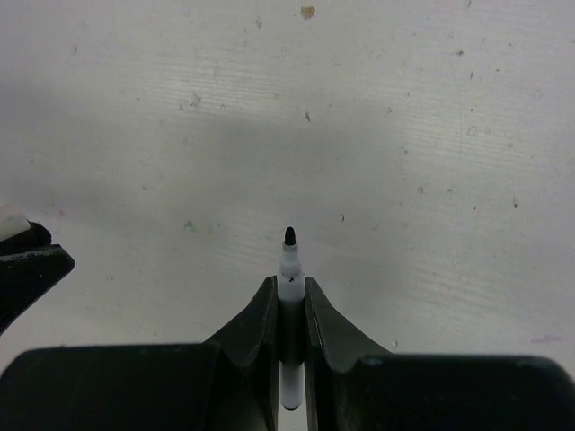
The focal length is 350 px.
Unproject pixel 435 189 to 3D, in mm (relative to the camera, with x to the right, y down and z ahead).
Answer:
(68, -16, 171)

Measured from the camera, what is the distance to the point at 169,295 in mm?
212

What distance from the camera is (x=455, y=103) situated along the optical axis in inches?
6.34

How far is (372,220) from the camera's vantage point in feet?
0.590

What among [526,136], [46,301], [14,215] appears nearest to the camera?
[14,215]

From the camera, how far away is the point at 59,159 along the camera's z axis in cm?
20.6

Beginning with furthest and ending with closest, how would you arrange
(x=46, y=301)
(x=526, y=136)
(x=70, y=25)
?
(x=46, y=301) → (x=70, y=25) → (x=526, y=136)

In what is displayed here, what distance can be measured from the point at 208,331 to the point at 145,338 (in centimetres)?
4.4

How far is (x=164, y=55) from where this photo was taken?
7.13 inches

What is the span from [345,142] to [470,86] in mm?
61

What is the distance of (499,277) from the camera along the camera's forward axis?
17.4cm

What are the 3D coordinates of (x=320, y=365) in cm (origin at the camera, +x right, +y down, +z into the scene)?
(0.5, 2.8, 6.7)

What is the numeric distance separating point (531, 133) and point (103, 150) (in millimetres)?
219

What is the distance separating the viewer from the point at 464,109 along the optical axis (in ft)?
0.528

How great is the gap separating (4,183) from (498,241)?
0.285 meters

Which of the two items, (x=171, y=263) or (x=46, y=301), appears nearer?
(x=171, y=263)

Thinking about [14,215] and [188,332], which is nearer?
[14,215]

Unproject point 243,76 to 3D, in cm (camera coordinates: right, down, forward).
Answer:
(-2.6, -7.2, 17.6)

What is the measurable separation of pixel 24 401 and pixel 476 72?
7.24 inches

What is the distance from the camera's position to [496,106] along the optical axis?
0.158m

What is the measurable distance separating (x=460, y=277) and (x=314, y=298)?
0.322 ft

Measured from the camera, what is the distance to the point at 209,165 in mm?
190
